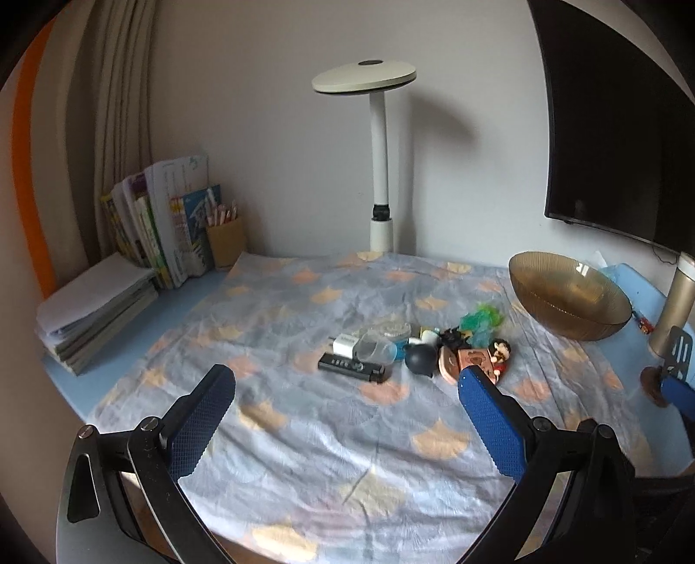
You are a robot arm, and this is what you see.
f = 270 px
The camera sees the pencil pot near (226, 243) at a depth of 24 in.
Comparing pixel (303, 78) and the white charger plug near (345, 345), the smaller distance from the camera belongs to the white charger plug near (345, 345).
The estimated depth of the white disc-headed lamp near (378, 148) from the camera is 17 in.
